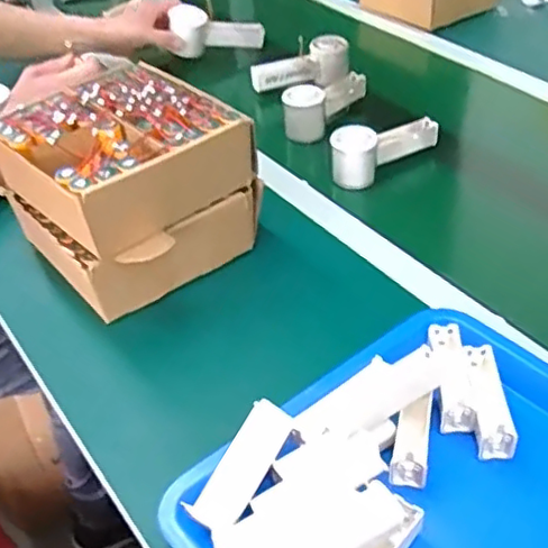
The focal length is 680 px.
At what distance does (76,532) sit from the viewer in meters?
1.262

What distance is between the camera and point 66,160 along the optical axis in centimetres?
66.3

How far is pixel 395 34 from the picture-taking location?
132.2 cm

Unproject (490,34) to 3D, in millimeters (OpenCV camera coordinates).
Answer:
(407, -445, 1305)

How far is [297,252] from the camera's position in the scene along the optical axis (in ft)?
2.387

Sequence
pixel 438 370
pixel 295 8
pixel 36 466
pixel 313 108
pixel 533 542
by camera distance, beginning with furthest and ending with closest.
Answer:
pixel 295 8 > pixel 36 466 > pixel 313 108 > pixel 438 370 > pixel 533 542

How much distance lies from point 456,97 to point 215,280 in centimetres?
72.3

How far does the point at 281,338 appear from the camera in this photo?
69.1 centimetres

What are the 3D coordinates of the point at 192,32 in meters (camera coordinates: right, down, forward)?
(-0.128, -0.385, 1.162)

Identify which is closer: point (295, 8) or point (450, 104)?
point (450, 104)

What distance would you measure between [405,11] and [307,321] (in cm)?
82.3

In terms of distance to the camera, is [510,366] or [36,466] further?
[36,466]

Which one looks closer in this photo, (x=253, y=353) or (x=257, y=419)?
(x=257, y=419)

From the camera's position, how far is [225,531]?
465 mm

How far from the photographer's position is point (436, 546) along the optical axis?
481mm

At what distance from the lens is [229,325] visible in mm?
696

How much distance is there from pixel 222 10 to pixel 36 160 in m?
1.224

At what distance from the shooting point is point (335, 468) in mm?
489

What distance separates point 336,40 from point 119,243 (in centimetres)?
61.6

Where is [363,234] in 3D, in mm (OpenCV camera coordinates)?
(100, -43, 763)

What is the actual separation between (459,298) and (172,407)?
310 millimetres

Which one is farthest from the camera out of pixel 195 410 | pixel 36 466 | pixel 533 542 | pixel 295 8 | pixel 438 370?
pixel 295 8

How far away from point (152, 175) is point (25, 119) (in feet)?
0.575
